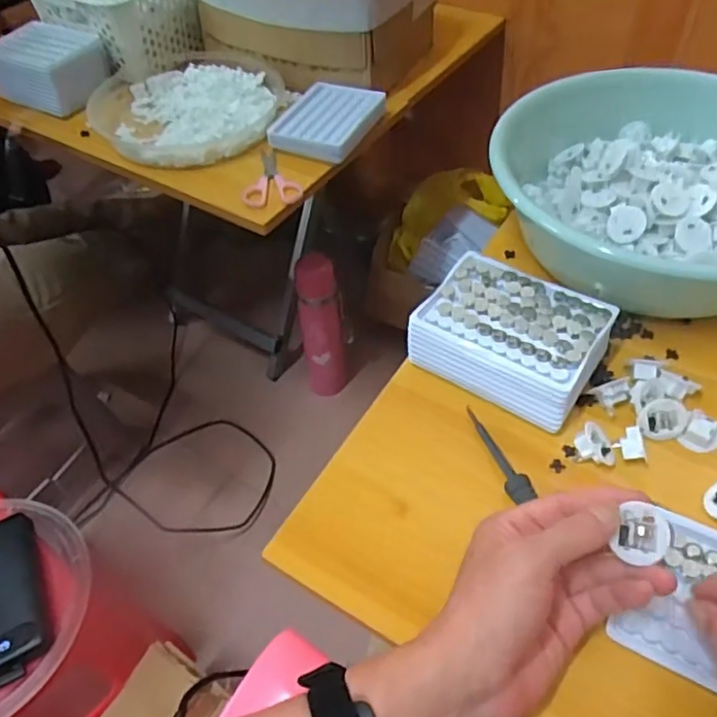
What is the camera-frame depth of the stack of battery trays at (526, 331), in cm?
48.1
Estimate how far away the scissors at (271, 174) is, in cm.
68.9
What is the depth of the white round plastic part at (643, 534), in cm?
33.6
